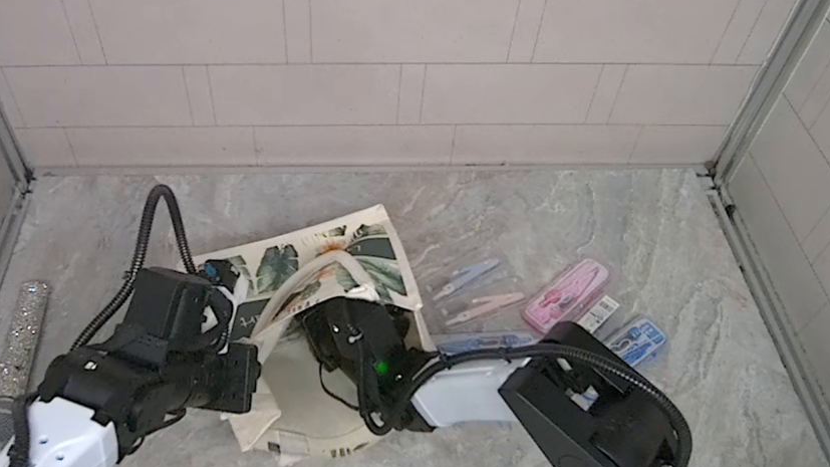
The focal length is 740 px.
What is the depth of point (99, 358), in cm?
57.5
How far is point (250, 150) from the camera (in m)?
1.227
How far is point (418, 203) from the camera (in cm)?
116.9
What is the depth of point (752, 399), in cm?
95.2
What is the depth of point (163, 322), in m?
0.603
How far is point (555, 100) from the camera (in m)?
1.152
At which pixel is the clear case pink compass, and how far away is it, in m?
(479, 306), 1.034 m
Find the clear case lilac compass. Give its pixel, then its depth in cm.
(458, 278), 106.5 cm
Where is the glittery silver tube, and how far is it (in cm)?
(26, 325), 97.2 cm
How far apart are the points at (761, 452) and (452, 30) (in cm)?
67.7
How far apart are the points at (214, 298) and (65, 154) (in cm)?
67.9
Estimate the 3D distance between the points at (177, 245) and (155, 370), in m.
0.147
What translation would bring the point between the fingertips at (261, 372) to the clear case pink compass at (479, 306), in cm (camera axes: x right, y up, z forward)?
28.0, 4.8, 22.6
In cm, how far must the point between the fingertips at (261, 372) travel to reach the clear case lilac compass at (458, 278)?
37.2
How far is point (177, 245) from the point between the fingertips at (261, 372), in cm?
18.4
